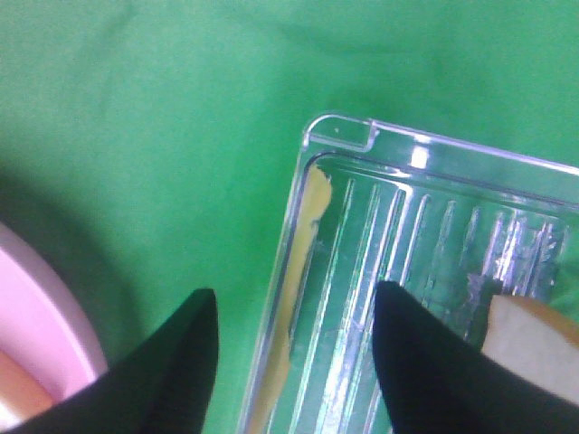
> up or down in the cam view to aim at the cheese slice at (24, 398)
Down.
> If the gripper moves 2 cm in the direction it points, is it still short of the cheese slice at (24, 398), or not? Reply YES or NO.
YES.
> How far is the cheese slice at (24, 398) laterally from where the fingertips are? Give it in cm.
9.9 cm left.
